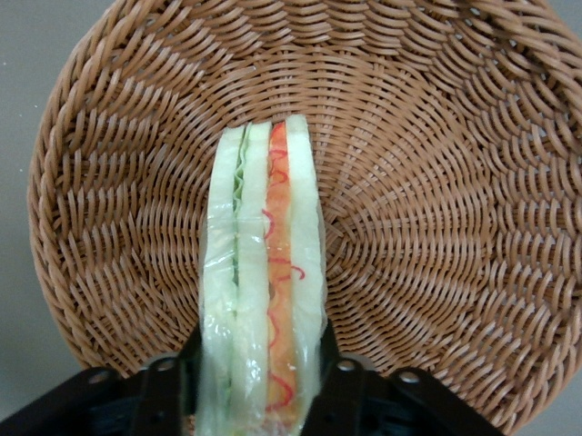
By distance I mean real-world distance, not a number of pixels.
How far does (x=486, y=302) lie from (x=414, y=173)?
0.300 ft

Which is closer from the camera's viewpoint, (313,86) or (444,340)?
(313,86)

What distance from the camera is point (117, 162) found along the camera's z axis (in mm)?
200

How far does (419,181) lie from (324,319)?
106 millimetres

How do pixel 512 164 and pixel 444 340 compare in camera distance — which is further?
pixel 444 340

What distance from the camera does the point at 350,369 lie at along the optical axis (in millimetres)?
113

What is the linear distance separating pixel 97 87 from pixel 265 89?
0.084 m

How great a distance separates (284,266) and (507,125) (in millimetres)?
135

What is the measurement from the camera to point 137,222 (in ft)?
0.728

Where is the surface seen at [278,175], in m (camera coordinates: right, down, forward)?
(-0.007, -0.022, 0.161)

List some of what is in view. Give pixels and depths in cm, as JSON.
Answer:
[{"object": "sandwich", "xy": [264, 290], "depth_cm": 14.0}]

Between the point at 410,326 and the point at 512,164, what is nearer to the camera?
the point at 512,164

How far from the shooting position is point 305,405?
0.428 feet

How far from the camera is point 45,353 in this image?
0.265 m

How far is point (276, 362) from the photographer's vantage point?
0.430 feet

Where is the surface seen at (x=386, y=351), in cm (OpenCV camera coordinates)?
(6.1, 8.4, 23.1)

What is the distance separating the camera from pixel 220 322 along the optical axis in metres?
0.136

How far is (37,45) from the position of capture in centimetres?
21.5
